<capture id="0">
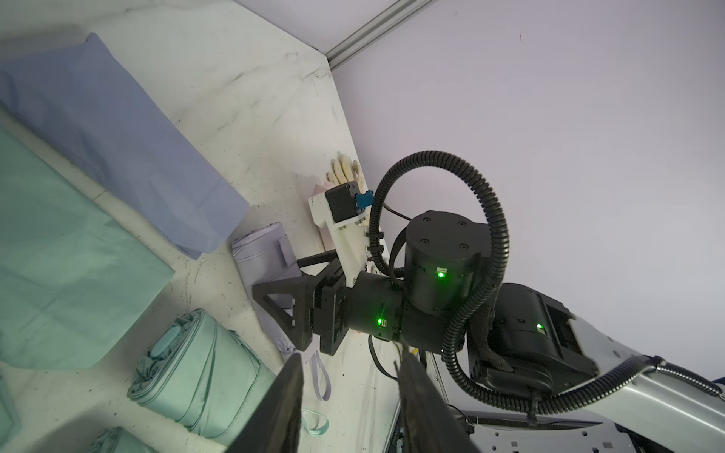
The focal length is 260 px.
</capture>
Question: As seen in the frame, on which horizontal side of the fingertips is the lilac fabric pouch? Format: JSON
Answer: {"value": "left"}

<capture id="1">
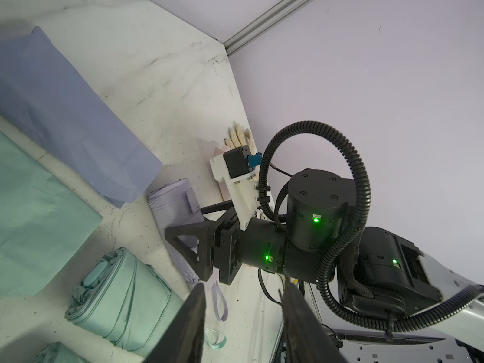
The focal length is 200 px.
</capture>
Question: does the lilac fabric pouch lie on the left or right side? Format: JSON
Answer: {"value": "left"}

